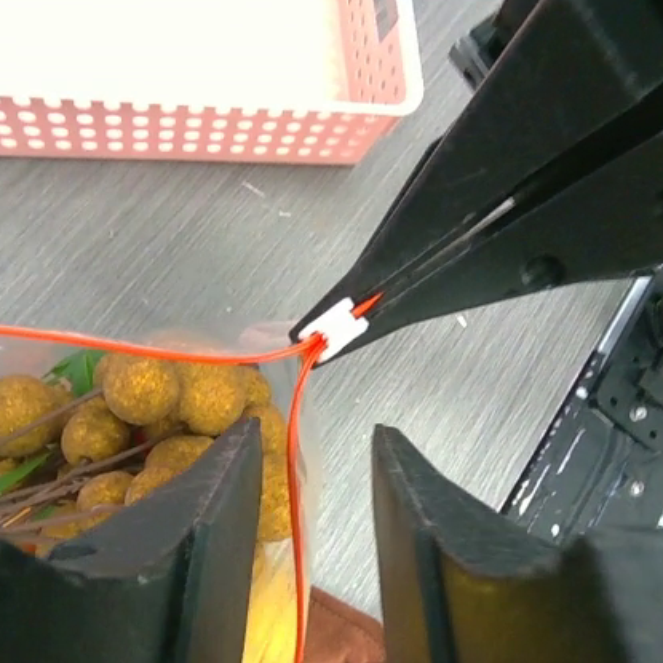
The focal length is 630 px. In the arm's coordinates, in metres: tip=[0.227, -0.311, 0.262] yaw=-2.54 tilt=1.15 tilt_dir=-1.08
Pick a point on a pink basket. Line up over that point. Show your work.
Pink basket: at (154, 67)
Spot straight below the gripper: (213, 486)
Error right in the picture ≈ -0.056 m
Error up in the picture ≈ 0.270 m
Picture right, in the arm's axes = (cos(yaw), sin(yaw)) = (cos(-2.54), sin(-2.54)) = (-0.824, -0.566)
Picture up, in the arm's axes = (-sin(yaw), cos(yaw)) = (0.566, -0.824)
Move = error right × picture right + error up × picture up = -0.056 × (-0.824, -0.566) + 0.270 × (0.566, -0.824) = (0.199, -0.191) m
Goal = tip + move = (0.227, -0.311) + (0.199, -0.191) = (0.426, -0.502) m
Distance to move = √(0.199² + (-0.191)²) = 0.276 m
Lined up before moving (within 0.02 m)? 0.276 ≥ 0.02, so no
